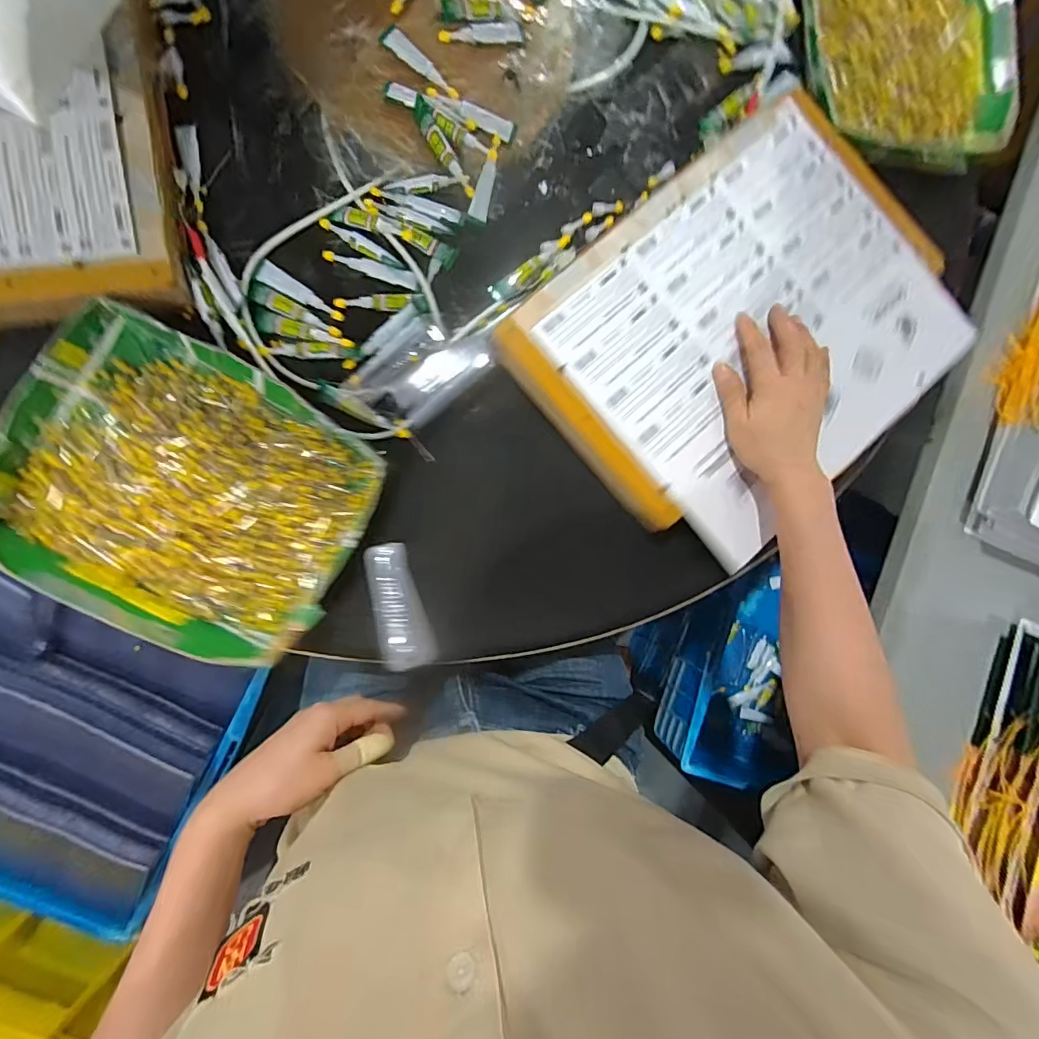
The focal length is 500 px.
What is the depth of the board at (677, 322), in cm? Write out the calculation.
Edges: (595, 472), (901, 209)
Physical size ~ 36.2 cm
Size in pixels = sqrt((901 - 595)**2 + (472 - 209)**2) = 403 px
Distance from the camera = focal length * physical size / size in pixels = 500 * 36.2 / 403 = 44.9 cm
